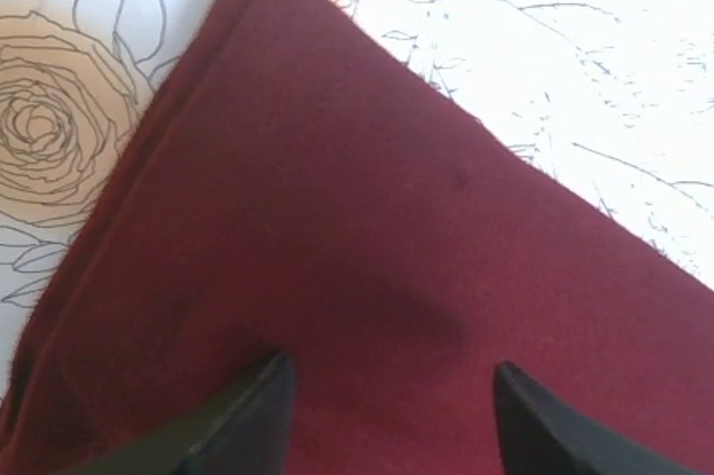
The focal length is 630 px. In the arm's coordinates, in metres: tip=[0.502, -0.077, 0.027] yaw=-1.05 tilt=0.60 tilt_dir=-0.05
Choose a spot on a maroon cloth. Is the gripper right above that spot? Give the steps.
Maroon cloth: pixel (302, 202)
Where the gripper would land: (373, 354)
Gap right in the image ≈ -0.016 m
Gap up in the image ≈ 0.040 m
Image right, in the arm's axes = (cos(yaw), sin(yaw)) = (cos(-1.05), sin(-1.05)) = (0.498, -0.867)
Image up, in the arm's axes = (-sin(yaw), cos(yaw)) = (0.867, 0.498)
Move = gap right × image right + gap up × image up = -0.016 × (0.498, -0.867) + 0.040 × (0.867, 0.498) = (0.027, 0.034) m
Goal = tip + move = (0.502, -0.077) + (0.027, 0.034) = (0.529, -0.043) m
Length of the move = √(0.027² + 0.034²) = 0.043 m
Lined up (within 0.02 m)? 0.043 ≥ 0.02, so no
